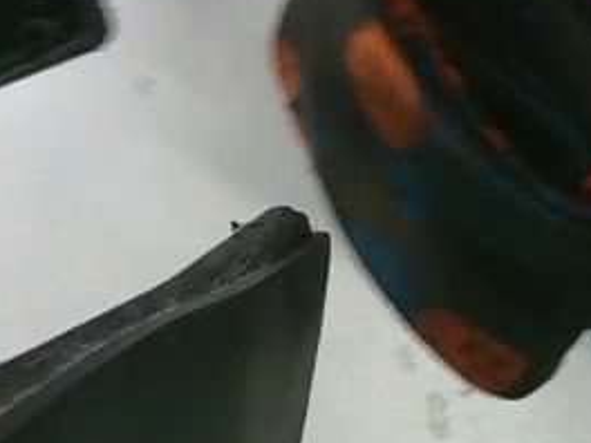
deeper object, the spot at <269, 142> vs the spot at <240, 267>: spot at <269, 142>
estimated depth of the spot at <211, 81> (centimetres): 29.9
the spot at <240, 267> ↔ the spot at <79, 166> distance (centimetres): 24.8
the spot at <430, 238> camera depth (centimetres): 17.2
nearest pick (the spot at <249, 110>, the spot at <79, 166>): spot at <249, 110>
